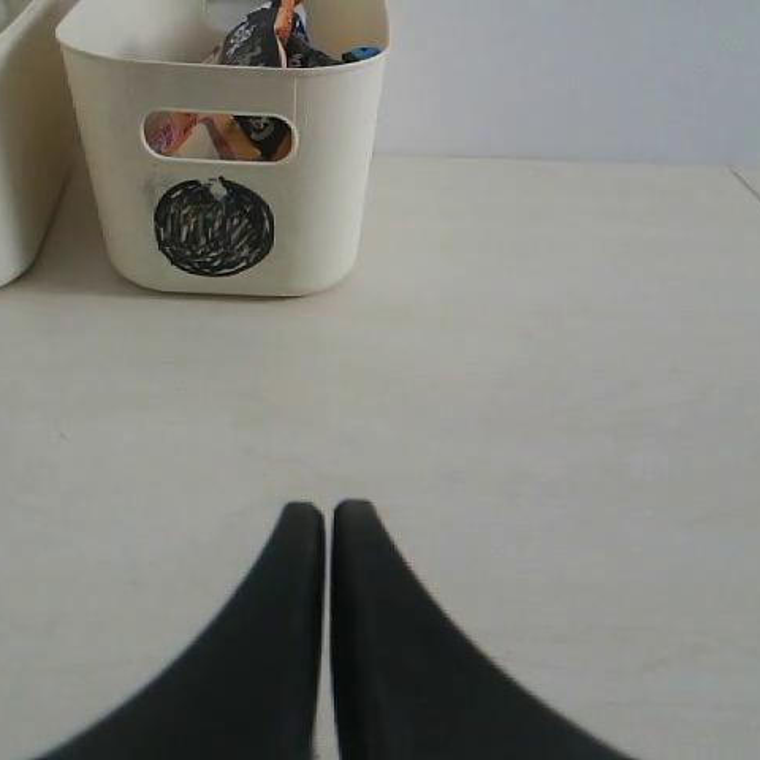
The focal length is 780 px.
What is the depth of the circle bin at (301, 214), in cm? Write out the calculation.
Actual size ~ 15.8 cm
Edges: (84, 148), (372, 148)
Apparent size = 372 - 84 = 288 px
Distance = focal length * actual size / apparent size = 780 * 15.8 / 288 = 42.8 cm
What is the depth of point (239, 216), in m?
0.43
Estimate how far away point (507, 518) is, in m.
0.34
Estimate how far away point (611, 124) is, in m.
0.64
